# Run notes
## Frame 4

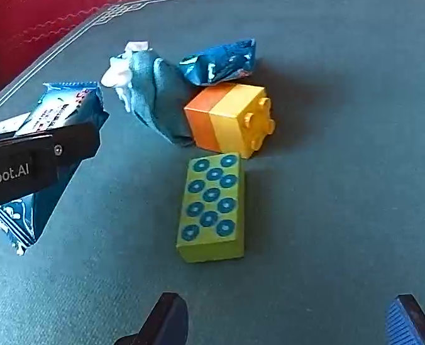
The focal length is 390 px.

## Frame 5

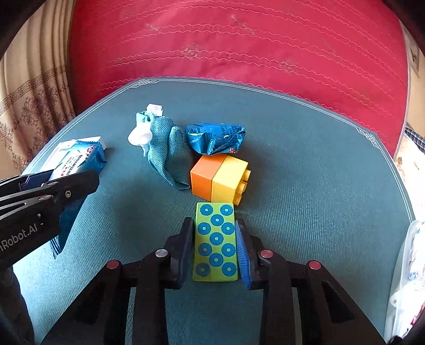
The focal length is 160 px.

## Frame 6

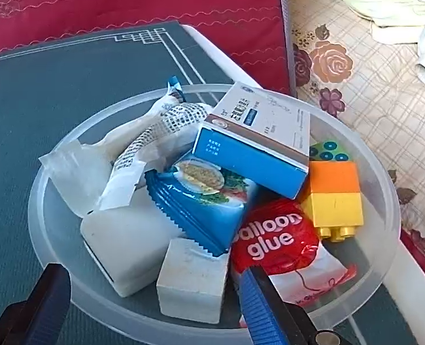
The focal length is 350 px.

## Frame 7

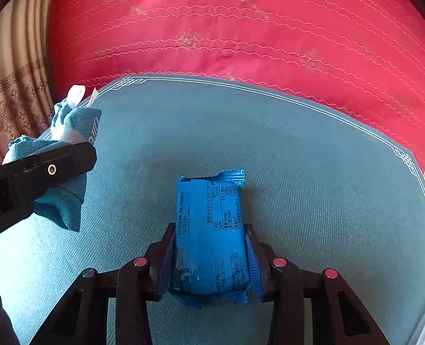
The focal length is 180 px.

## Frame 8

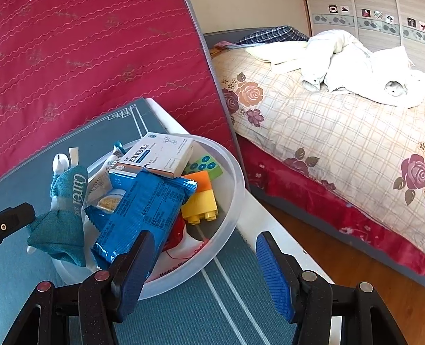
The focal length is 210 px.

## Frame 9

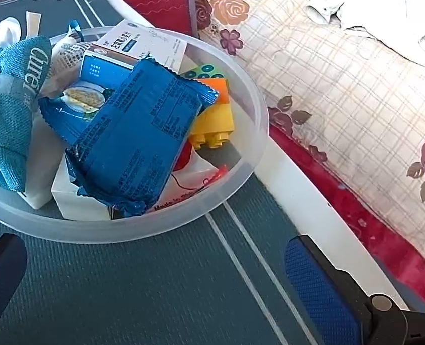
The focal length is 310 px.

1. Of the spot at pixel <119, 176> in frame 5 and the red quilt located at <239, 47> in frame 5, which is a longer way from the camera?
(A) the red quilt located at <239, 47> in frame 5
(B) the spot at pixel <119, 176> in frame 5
A
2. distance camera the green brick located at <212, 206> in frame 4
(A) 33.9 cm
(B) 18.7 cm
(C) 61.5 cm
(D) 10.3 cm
B
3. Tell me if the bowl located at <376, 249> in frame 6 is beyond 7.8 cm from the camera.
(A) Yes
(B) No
A
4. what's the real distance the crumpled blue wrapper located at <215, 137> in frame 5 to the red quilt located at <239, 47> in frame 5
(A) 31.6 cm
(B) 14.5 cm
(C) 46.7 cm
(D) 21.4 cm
C
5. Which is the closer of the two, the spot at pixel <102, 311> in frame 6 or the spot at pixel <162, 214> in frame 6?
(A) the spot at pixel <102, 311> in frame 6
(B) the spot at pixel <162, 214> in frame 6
A
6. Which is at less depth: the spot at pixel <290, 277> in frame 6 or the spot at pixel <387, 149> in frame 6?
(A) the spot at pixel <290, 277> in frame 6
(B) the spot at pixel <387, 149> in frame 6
A
